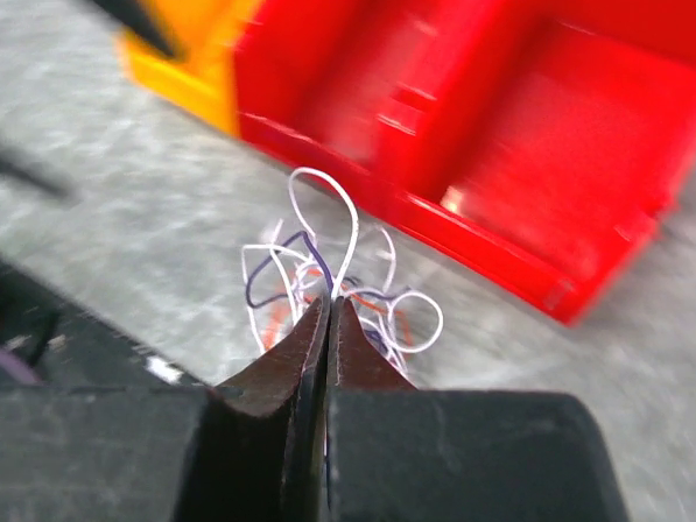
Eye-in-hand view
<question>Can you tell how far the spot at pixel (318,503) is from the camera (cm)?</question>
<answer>7 cm</answer>
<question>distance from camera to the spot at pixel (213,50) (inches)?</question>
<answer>15 in</answer>
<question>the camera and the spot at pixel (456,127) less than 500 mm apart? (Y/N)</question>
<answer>Y</answer>
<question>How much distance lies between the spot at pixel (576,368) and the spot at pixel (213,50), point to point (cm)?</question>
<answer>35 cm</answer>
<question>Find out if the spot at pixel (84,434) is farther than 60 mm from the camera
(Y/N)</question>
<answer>N</answer>
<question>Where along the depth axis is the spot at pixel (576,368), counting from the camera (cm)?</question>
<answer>25 cm</answer>
